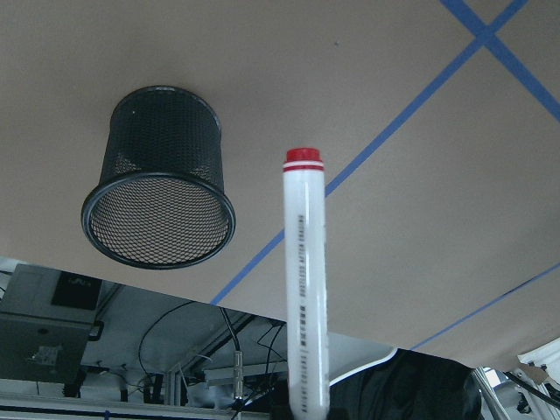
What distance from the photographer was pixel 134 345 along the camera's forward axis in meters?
2.061

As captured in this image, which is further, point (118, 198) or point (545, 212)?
point (545, 212)

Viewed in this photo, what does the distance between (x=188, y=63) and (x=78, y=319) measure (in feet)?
4.755

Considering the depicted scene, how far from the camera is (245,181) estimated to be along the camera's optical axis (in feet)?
1.224

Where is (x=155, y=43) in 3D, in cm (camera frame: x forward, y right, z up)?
(27.1, -8.3, 11.2)

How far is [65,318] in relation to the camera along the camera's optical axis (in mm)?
1461

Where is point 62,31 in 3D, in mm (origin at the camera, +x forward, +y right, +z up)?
(257, -138, 115)

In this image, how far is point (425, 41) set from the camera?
0.979 feet

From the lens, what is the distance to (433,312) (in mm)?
628

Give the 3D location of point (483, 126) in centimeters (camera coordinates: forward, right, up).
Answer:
(36.6, 18.3, 7.7)

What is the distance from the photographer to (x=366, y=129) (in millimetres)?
350

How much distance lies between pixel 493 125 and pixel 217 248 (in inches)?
10.71

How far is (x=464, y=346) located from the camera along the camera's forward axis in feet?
2.469

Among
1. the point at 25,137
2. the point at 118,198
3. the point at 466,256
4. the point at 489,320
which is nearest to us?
the point at 118,198

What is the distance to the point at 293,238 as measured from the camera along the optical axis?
0.137 meters

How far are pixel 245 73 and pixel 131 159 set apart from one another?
109 mm

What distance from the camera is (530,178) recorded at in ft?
1.406

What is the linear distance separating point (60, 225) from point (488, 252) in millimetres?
497

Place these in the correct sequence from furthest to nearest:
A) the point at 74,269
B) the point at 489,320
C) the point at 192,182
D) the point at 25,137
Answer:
the point at 489,320
the point at 74,269
the point at 25,137
the point at 192,182

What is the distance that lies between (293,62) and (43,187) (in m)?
0.234

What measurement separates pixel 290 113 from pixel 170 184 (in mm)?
110

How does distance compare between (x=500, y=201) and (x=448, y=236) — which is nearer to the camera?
(x=500, y=201)

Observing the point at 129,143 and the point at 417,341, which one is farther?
the point at 417,341
